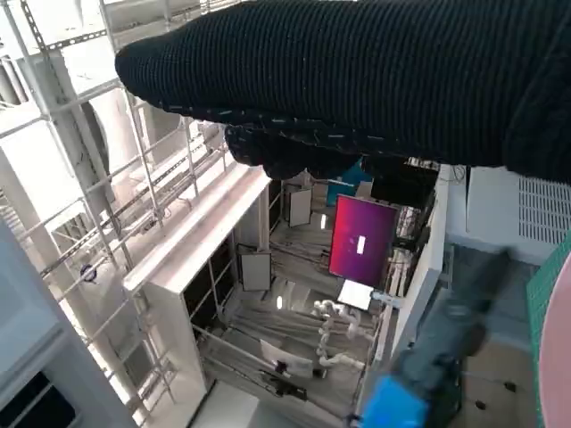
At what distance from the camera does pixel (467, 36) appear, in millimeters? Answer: 77 mm.
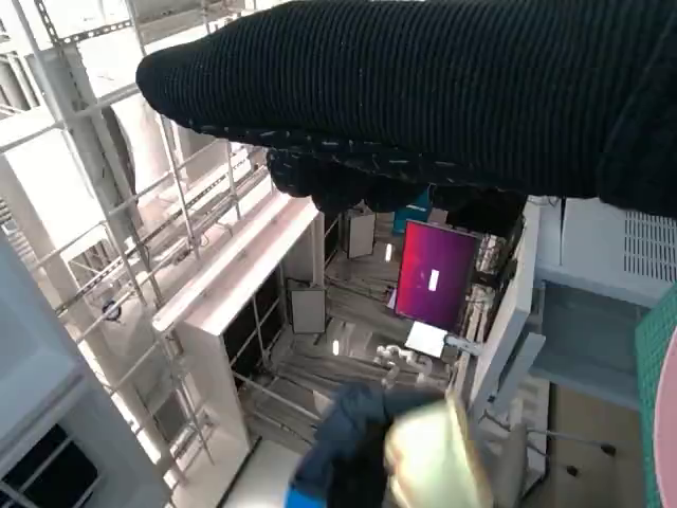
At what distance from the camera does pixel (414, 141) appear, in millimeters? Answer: 66 mm.
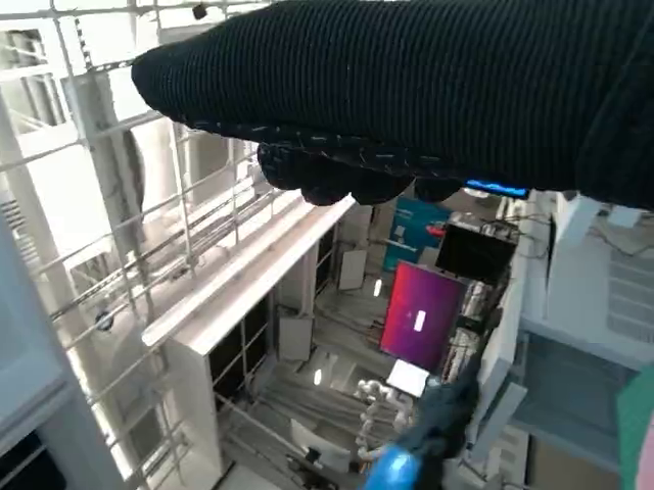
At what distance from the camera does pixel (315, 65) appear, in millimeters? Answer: 66 mm.
